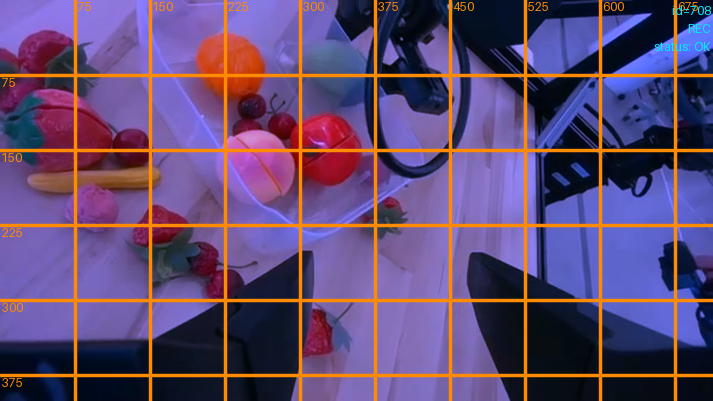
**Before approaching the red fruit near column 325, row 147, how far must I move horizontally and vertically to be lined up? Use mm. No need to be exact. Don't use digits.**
thirty-seven millimetres to the left and one millimetre up

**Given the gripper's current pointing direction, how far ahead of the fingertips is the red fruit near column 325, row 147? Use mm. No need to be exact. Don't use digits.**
one hundred eighty millimetres

